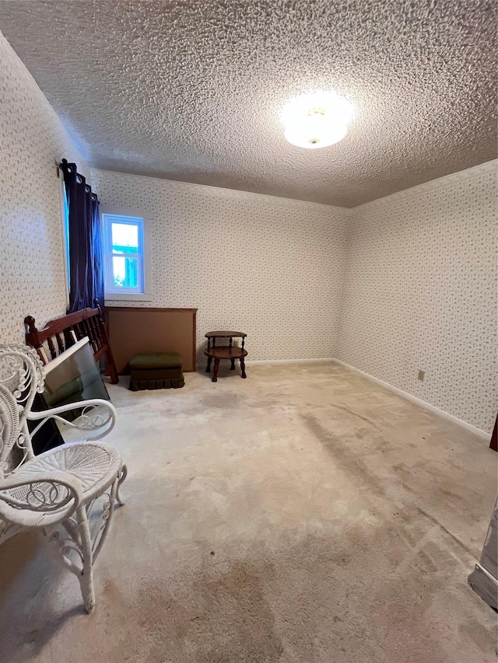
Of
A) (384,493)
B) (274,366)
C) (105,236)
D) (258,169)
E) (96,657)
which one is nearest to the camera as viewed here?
(96,657)

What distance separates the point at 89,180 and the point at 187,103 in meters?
1.98

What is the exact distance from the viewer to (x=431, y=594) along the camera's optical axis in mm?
1221

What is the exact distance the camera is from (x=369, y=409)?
298cm

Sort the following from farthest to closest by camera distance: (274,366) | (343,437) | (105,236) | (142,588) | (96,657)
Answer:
(274,366), (105,236), (343,437), (142,588), (96,657)

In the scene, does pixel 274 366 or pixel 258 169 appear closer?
pixel 258 169

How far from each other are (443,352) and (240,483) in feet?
8.20

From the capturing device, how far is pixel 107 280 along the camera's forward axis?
359 cm

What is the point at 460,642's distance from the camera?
1062 millimetres

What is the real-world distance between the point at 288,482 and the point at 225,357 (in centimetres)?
192

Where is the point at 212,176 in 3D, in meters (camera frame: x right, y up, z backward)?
(-0.43, 1.85, -3.27)

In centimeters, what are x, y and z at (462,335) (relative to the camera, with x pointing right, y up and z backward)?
(212, -4, -273)

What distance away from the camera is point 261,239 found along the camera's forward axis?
4047mm

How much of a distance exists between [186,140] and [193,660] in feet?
10.6

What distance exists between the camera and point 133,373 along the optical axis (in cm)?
321

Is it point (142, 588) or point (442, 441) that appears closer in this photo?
point (142, 588)

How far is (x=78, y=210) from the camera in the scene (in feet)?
8.19

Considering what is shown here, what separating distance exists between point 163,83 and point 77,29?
0.47 metres

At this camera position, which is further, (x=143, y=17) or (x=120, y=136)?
(x=120, y=136)

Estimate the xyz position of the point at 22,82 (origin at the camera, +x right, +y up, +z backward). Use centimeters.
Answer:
(-135, 148, -164)

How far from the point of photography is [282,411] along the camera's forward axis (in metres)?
2.84

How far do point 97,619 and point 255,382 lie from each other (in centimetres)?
266

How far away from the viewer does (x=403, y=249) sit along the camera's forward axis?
340 centimetres
